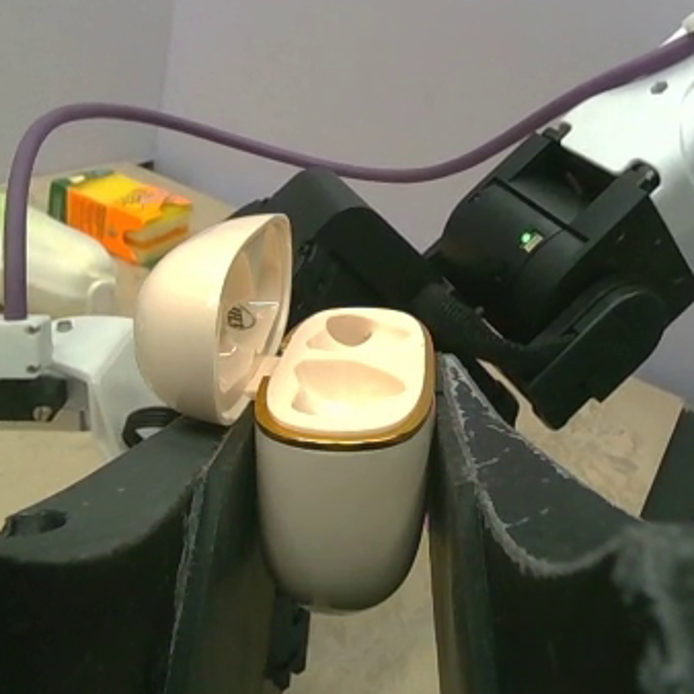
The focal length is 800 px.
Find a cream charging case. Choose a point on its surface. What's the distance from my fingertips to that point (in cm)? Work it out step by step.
Where the fingertips would meet: at (356, 375), depth ≈ 14.8 cm
Cream charging case: at (339, 391), depth ≈ 11.0 cm
Ahead = object depth − fingertip depth = 11.0 − 14.8 = -3.8 cm
Right of the fingertips ≈ 0.0 cm
Down from the fingertips ≈ -0.4 cm
Total distance = √(ahead² + right² + down²) = √((-3.8)² + 0.0² + (-0.4)²) = 3.8 cm
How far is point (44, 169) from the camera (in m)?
0.88
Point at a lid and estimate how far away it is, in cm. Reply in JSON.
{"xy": [212, 302], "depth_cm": 10.3}
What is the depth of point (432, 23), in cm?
81.8
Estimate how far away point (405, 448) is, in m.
0.10
